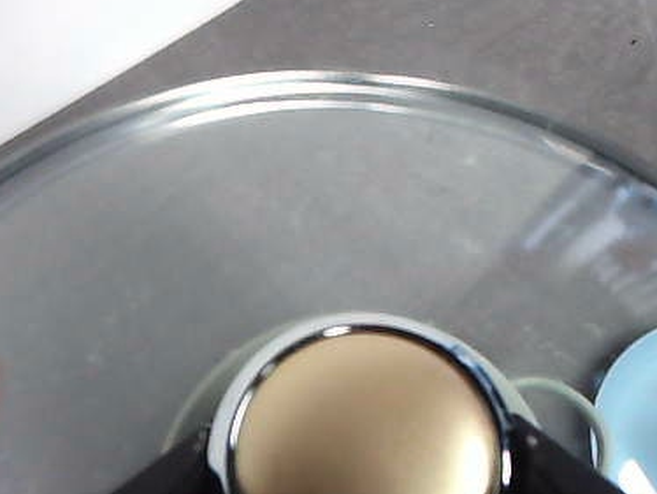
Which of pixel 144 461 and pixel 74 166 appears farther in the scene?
pixel 144 461

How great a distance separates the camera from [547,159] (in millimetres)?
208

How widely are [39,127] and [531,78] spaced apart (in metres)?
0.429

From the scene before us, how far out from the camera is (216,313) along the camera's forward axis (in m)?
0.535

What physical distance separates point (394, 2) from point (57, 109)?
32.1 centimetres

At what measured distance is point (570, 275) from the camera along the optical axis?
0.543 metres

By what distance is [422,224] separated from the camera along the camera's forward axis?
552mm

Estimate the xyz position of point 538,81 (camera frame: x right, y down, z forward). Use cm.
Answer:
(18.2, -14.3, 69.2)

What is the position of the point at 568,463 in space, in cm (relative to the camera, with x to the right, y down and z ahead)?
(3.3, 3.0, 10.7)

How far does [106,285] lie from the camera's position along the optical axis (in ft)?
1.744

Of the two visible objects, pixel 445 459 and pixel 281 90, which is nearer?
pixel 445 459

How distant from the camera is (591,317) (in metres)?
0.540

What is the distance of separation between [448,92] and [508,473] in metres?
0.115

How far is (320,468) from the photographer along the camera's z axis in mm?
103

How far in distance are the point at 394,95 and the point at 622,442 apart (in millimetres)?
390

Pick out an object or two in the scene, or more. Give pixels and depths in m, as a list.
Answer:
- lid (141, 264): 0.532 m

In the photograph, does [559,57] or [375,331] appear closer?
[375,331]

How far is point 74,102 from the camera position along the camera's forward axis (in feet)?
2.381
